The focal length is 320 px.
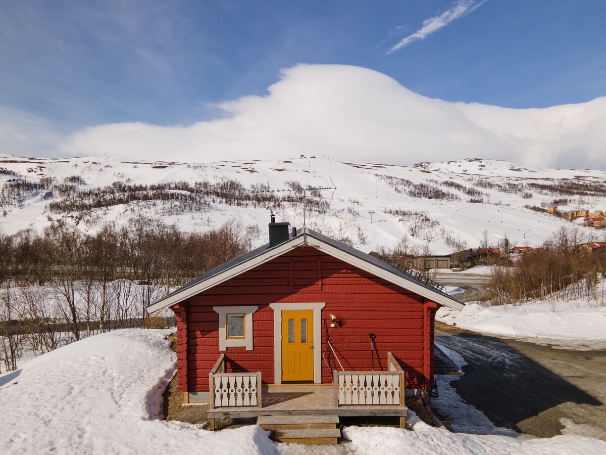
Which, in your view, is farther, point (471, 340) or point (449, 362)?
point (471, 340)

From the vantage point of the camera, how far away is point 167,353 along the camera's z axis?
51.9 feet

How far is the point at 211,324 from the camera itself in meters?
10.3

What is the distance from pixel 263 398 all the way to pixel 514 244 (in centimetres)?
7604

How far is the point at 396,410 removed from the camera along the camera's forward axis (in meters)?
8.62

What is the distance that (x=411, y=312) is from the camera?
10336 millimetres

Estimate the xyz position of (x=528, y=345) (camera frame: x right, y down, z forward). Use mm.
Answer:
(12970, 6783, 18547)

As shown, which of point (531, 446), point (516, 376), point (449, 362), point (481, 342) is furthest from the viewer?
point (481, 342)

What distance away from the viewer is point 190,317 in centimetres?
1023

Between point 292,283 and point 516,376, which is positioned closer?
point 292,283

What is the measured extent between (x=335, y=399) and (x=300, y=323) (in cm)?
250

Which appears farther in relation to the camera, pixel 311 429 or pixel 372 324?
pixel 372 324

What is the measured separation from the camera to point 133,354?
48.1ft

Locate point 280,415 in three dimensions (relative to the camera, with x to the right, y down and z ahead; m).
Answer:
(-0.63, 5.15, 8.82)

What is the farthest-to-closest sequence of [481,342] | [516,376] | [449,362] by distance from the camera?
[481,342] → [516,376] → [449,362]

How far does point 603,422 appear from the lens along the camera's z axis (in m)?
10.1

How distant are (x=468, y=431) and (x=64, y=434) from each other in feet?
37.5

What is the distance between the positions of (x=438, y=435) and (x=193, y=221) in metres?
76.8

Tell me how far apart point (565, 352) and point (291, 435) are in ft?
55.0

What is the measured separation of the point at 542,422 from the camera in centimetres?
1012

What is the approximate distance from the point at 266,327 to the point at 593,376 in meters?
14.4

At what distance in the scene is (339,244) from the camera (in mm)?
13734

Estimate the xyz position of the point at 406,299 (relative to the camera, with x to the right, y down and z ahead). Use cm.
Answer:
(331, 231, 1034)
